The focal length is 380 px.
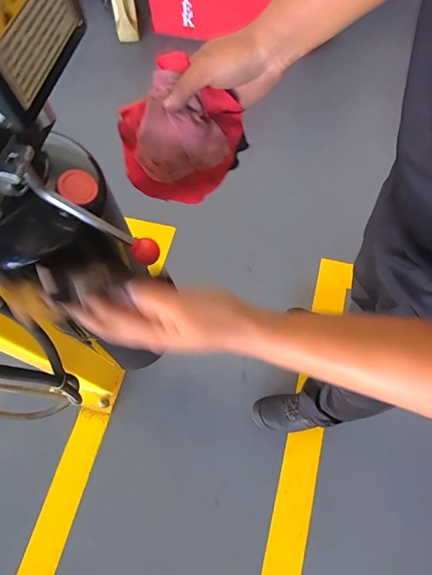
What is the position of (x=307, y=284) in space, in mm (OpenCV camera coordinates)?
(345, -12, 1446)

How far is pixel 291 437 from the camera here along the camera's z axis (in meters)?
1.190

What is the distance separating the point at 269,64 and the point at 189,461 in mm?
1127

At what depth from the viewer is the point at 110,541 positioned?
1116mm

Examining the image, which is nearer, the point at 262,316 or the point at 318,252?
the point at 262,316

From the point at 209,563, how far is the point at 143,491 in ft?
0.905

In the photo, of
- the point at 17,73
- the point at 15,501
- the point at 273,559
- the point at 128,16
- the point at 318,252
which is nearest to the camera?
the point at 17,73

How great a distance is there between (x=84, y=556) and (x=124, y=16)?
90.20 inches

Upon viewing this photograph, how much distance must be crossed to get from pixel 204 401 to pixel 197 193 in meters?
0.919

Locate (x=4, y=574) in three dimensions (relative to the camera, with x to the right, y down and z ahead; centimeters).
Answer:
(-60.1, 81.4, 108.7)

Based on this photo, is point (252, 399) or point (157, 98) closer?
point (157, 98)

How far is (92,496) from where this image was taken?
3.793 feet

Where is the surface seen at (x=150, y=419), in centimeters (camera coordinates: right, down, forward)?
(-21.3, 42.9, 124.6)

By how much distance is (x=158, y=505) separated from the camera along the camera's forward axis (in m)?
1.168

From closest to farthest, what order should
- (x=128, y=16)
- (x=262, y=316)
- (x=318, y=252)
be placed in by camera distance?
(x=262, y=316)
(x=318, y=252)
(x=128, y=16)

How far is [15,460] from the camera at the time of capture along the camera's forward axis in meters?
1.229

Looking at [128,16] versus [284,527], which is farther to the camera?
[128,16]

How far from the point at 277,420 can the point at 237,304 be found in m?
0.949

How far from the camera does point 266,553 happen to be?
106.9 cm

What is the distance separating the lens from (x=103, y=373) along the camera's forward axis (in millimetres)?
1241

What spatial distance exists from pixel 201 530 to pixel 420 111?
4.000 ft

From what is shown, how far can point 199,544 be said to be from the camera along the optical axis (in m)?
1.124

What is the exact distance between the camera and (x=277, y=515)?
3.659 ft
